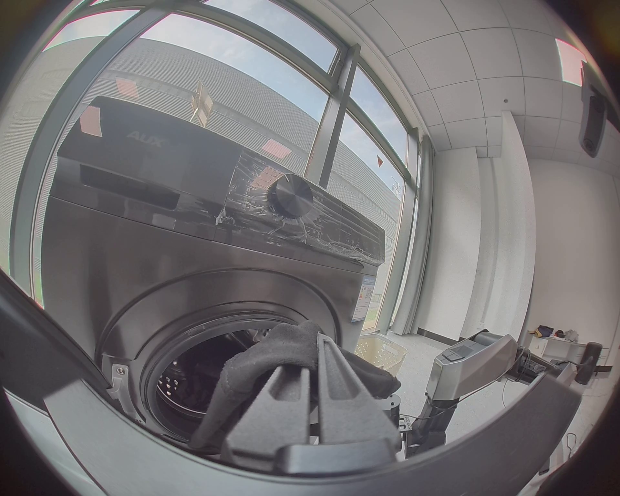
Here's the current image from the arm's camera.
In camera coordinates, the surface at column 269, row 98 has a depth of 82 cm.
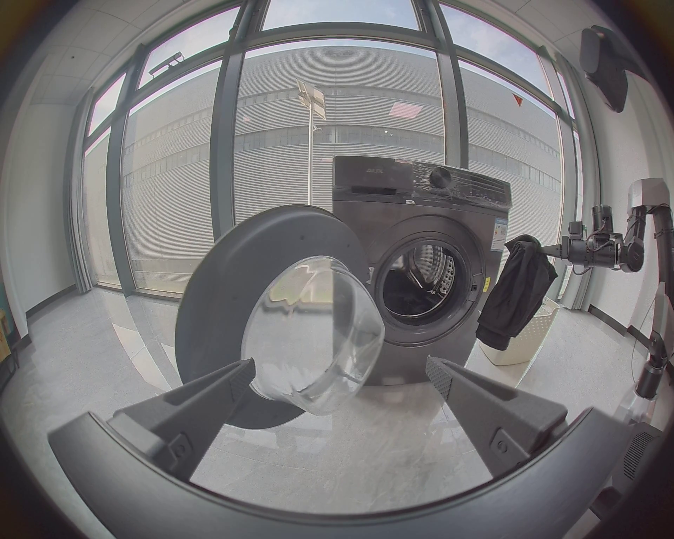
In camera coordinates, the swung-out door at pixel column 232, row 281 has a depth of 20 cm.
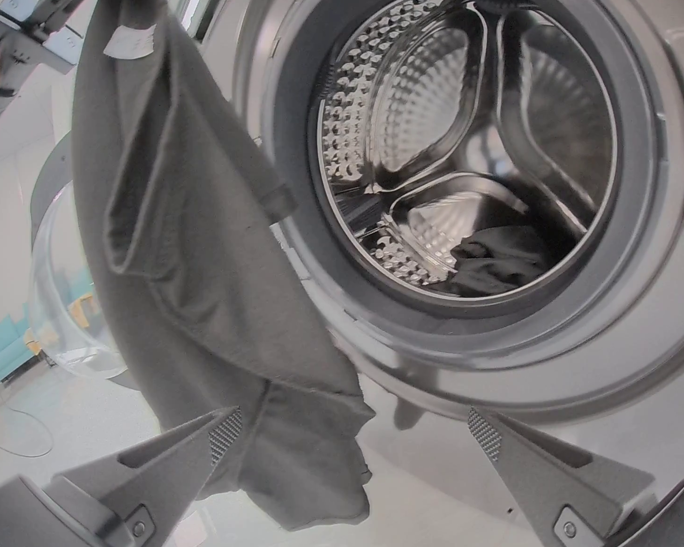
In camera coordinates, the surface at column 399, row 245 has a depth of 52 cm.
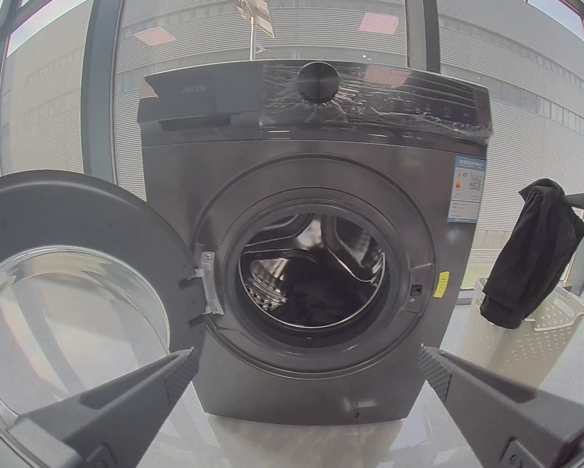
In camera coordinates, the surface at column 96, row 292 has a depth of 23 cm.
